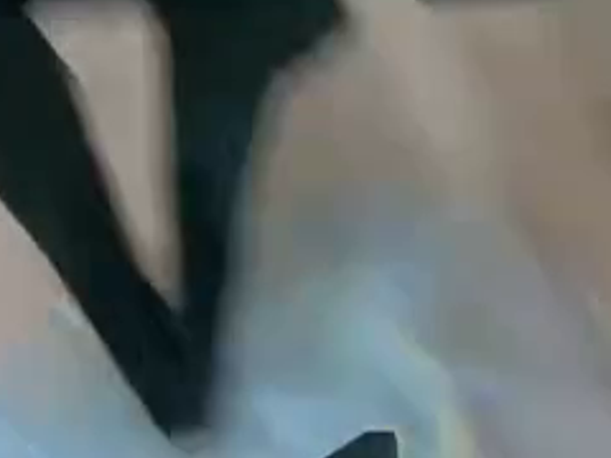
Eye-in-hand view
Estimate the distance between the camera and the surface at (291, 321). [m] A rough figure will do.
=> 0.28
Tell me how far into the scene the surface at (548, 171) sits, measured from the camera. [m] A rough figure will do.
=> 0.28
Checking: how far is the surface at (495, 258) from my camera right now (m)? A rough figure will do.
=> 0.27
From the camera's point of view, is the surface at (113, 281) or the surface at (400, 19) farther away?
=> surface at (400, 19)
